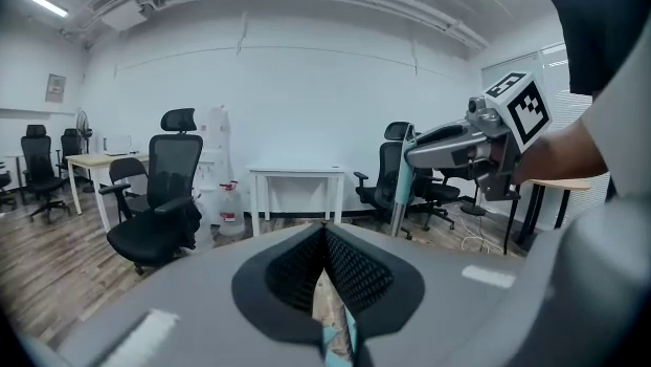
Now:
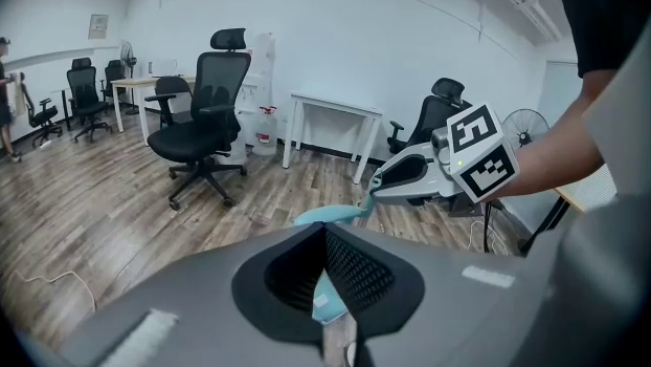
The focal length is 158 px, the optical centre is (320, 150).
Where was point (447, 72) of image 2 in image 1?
[395, 116]
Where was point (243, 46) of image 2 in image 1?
[193, 127]
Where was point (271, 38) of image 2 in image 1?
[224, 110]
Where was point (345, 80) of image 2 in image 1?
[302, 142]
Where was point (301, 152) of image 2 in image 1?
[272, 222]
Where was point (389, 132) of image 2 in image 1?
[356, 182]
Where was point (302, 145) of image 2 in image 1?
[272, 214]
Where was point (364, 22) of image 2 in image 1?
[310, 84]
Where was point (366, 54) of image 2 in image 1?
[317, 114]
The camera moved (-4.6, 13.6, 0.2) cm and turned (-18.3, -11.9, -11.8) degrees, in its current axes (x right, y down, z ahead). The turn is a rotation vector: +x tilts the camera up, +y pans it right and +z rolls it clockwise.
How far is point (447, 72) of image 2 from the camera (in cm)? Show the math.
In image 1: (395, 116)
Lens distortion: too large to triangulate
Depth ≈ 148.2 cm
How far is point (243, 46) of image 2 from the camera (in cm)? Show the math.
In image 1: (193, 127)
Lens distortion: too large to triangulate
Depth ≈ 98.0 cm
